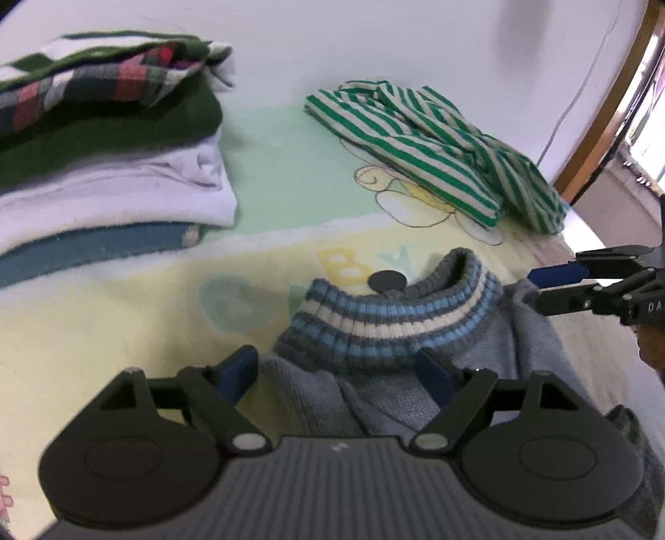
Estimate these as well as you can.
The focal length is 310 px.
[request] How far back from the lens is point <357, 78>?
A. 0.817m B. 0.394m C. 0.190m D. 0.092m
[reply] B
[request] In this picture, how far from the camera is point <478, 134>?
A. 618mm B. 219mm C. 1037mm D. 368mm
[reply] D
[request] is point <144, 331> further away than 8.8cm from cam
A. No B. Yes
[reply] B
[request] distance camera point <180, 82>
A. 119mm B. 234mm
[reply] A
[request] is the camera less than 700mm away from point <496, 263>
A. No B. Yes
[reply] B
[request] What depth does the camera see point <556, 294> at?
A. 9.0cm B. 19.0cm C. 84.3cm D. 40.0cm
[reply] B
